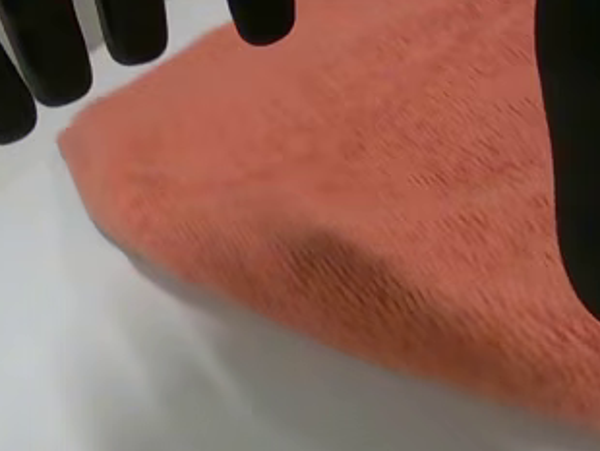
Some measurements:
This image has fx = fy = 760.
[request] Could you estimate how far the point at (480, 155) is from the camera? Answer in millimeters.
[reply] That's 247 mm.
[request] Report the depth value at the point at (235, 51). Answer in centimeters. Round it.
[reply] Estimated at 42 cm.
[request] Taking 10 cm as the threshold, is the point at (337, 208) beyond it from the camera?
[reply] Yes.
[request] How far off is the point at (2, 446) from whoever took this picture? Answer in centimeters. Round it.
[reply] It's 25 cm away.
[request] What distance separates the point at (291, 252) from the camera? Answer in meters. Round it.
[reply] I'd estimate 0.25 m.
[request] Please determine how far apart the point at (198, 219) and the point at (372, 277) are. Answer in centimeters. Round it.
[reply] I get 10 cm.
